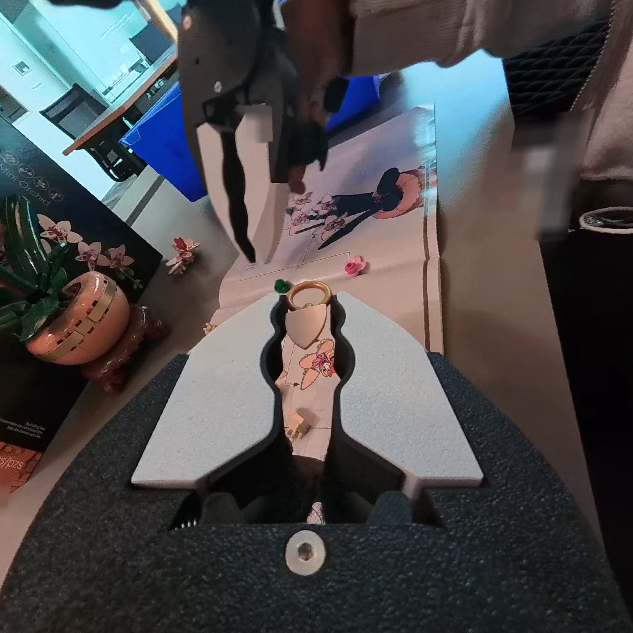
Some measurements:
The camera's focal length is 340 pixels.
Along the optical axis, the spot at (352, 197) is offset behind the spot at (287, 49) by 9.8 cm.
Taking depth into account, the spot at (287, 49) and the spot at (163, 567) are 22.0 cm apart.
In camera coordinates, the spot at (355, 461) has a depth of 7.0 cm.
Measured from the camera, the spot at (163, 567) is 4.7 cm away.
